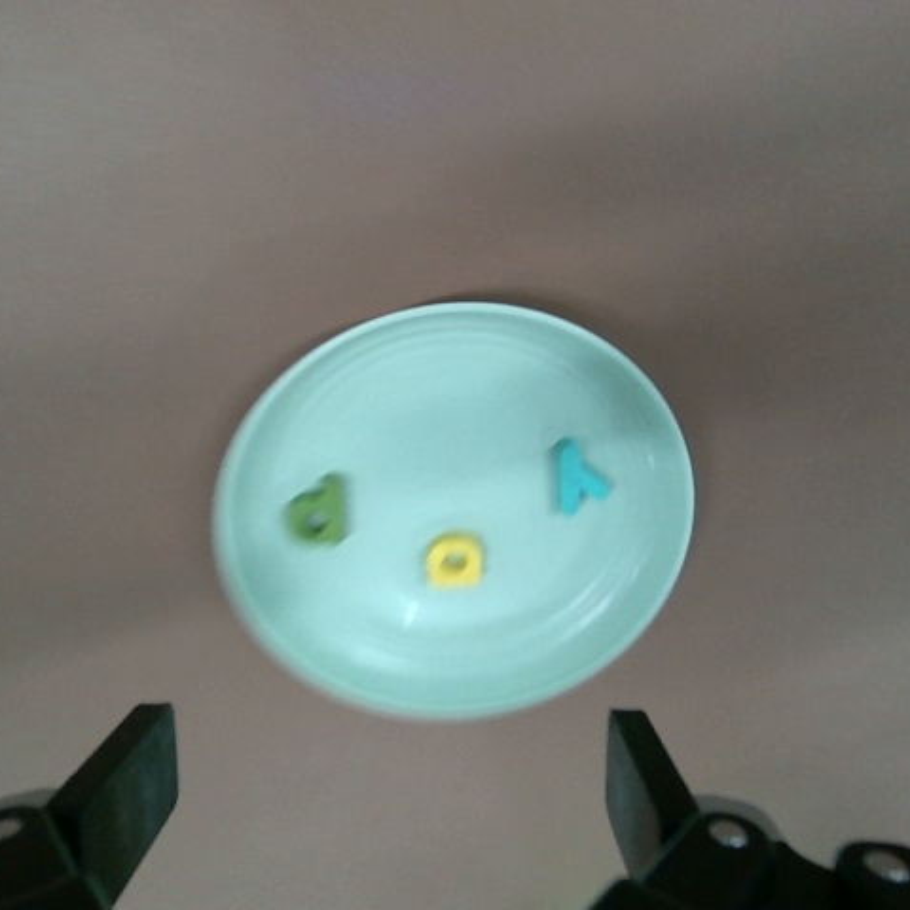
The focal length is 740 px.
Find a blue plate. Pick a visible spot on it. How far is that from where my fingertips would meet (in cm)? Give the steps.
Where the fingertips would meet: at (398, 725), depth ≈ 16.4 cm
Blue plate: at (455, 493), depth ≈ 32.6 cm
Forward = object depth − fingertip depth = 32.6 − 16.4 = 16.2 cm
Right of the fingertips ≈ 1.5 cm
Down from the fingertips ≈ -4.4 cm
Distance = √(forward² + right² + down²) = √(16.2² + 1.5² + (-4.4)²) = 16.9 cm
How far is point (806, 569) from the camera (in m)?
0.36
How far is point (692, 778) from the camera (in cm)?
41.9
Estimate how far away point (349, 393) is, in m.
0.30
